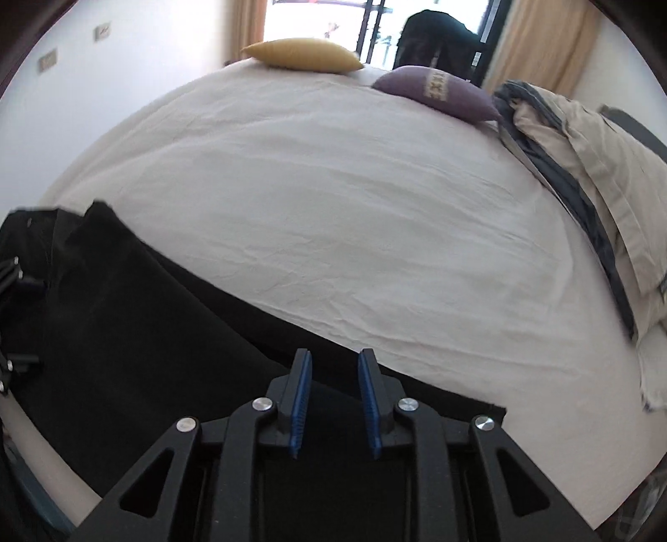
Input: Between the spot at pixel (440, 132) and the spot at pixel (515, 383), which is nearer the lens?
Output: The spot at pixel (515, 383)
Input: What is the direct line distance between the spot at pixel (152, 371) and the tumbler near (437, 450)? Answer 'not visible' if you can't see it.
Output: not visible
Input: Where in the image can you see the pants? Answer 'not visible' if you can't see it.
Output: (136, 317)
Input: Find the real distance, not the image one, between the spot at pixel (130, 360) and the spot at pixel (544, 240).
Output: 612 mm
